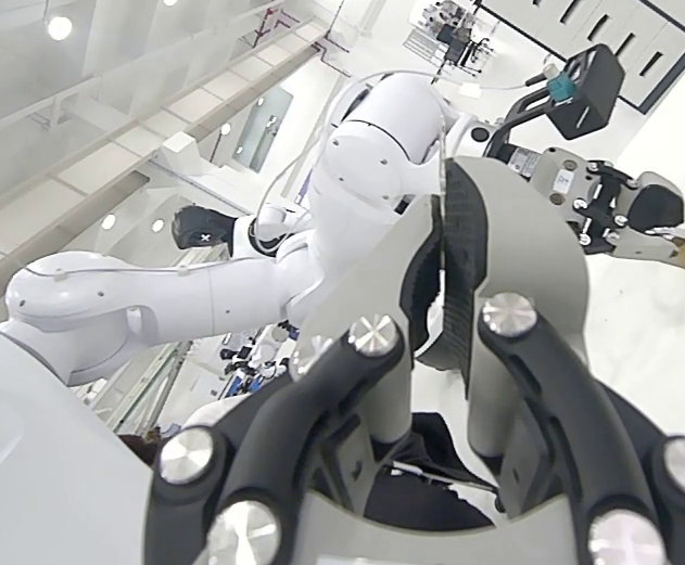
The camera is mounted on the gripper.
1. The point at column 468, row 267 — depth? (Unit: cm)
10.6 cm
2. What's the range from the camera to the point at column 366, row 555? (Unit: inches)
2.5 in
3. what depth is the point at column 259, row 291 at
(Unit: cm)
57.5 cm
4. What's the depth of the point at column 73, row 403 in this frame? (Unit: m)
0.489 m
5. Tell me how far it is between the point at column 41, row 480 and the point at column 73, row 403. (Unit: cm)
7.4 cm
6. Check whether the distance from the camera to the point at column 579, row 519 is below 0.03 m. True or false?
false
